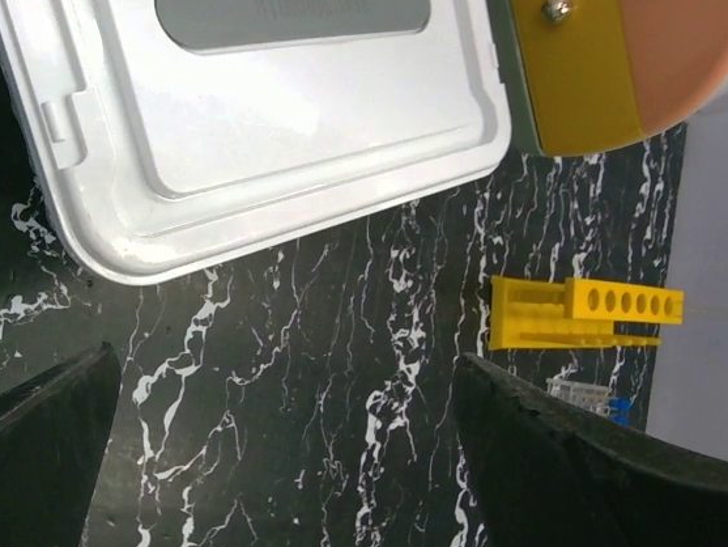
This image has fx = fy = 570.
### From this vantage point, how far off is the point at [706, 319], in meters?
It's roughly 0.868 m from the lens.

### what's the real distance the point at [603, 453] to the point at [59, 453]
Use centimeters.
I'd say 9.6 cm.

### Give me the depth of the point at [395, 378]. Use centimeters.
Estimated at 53.2 cm.

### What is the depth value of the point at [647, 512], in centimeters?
Somewhere near 7.2 cm.

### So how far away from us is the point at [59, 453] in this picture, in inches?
Roughly 4.1 in.

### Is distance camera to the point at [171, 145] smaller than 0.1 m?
no

